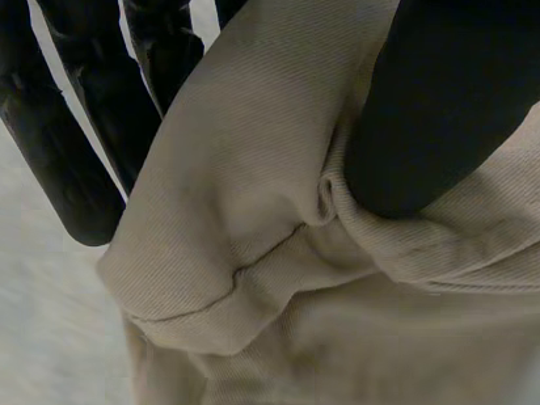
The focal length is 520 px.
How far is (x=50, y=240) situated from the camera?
48.3cm

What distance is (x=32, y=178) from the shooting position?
48.5cm

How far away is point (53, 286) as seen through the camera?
477mm

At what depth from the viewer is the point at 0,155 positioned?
1.555 ft

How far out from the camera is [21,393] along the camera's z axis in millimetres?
447
